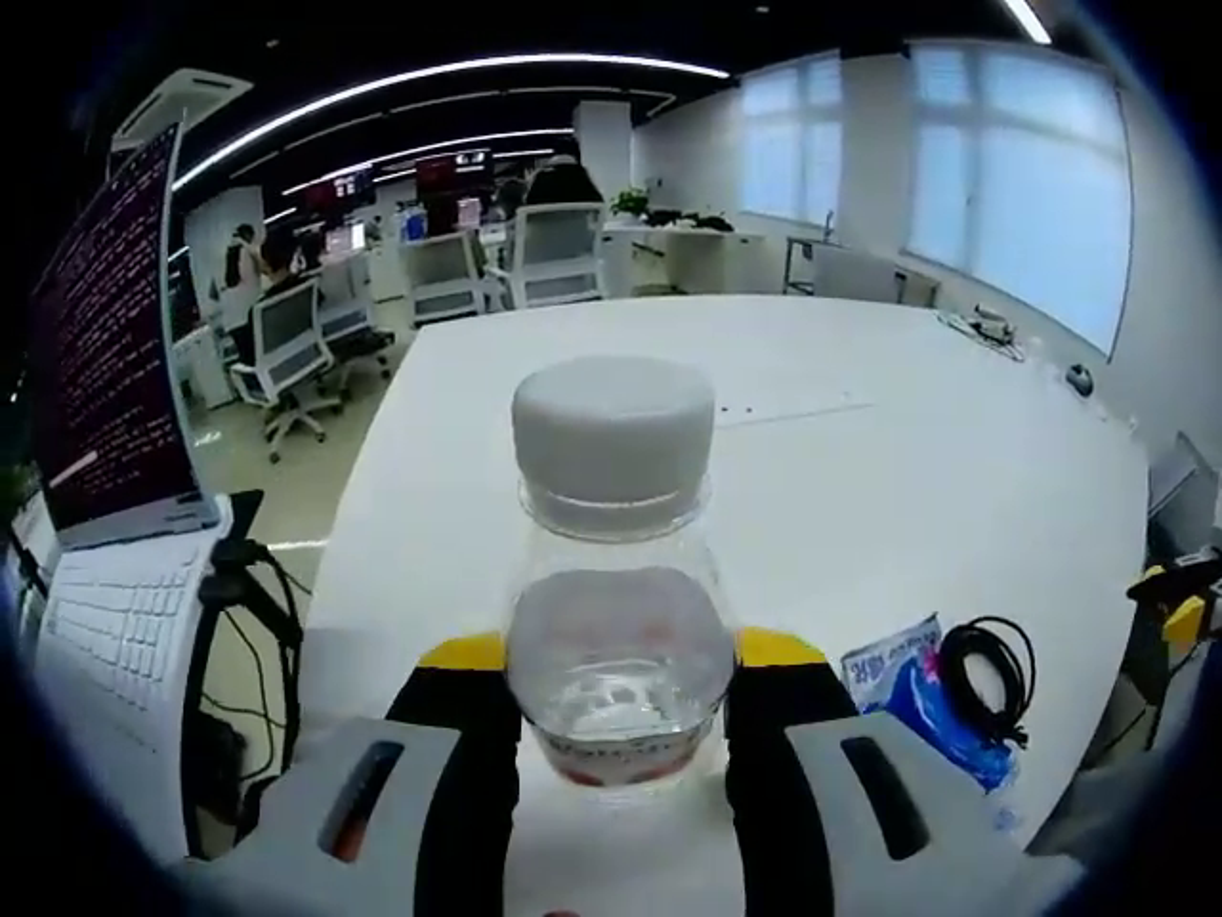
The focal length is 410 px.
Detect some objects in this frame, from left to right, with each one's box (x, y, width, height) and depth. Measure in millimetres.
1. white office chair: [311, 256, 84, 143], 2052 mm
2. white office chair: [399, 229, 90, 98], 2042 mm
3. white office chair: [489, 204, 116, 105], 1779 mm
4. green potted plant: [611, 187, 38, 33], 3130 mm
5. blue plastic packet: [842, 615, 176, 216], 180 mm

